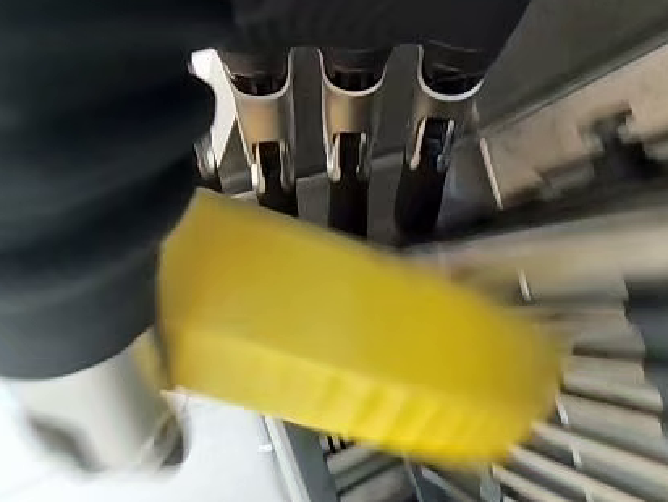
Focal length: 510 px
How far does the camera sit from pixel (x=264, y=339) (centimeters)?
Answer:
11.3
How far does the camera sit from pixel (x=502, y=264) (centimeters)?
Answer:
12.4
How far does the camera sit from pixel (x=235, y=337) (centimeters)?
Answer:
11.3
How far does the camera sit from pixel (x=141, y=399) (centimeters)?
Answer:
9.0
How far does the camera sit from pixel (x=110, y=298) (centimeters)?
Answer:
6.5
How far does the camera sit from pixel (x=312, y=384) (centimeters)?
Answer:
11.9
